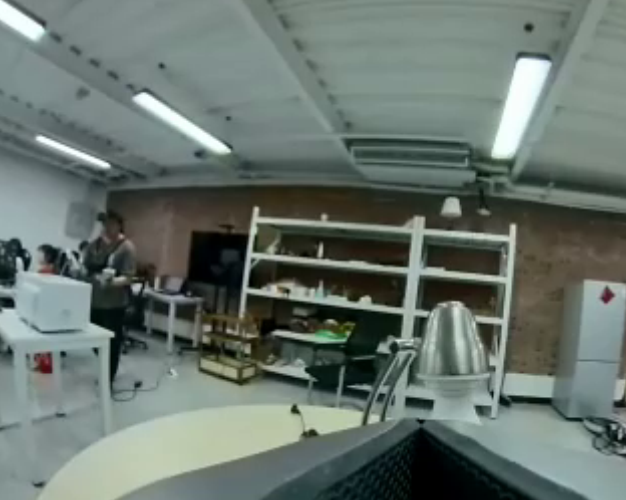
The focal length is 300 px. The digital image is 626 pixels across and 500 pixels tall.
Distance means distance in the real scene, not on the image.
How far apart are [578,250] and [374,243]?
253.6 cm

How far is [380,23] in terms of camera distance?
5.631ft

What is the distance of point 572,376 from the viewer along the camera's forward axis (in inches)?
83.20

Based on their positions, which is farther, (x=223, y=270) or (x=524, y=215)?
(x=223, y=270)

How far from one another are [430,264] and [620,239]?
2479 mm

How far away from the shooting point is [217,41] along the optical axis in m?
2.18

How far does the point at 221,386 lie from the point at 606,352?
396.1cm

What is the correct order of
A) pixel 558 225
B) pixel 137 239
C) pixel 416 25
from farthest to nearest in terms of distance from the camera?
pixel 137 239 > pixel 558 225 > pixel 416 25

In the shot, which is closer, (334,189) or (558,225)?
(558,225)

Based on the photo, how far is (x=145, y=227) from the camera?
214.04 inches

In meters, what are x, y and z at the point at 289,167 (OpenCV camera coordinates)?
(-0.354, -1.179, 4.466)

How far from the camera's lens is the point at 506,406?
2517 mm

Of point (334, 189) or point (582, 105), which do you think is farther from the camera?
point (334, 189)

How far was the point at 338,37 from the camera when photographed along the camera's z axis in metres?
1.95

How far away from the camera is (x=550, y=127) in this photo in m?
2.10

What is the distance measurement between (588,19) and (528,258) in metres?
2.69

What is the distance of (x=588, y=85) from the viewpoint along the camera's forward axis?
4.828ft

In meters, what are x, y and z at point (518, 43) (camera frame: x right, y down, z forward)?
(1.199, -1.391, 1.450)

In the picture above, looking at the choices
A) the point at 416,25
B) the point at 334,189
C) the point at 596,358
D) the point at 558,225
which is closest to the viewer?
the point at 416,25

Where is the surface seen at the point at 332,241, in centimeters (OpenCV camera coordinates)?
(23.4, -10.3, 388.3)

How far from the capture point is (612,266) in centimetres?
242.5

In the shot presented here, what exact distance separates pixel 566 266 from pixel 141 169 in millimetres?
6425

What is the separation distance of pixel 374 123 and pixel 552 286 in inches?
107.97
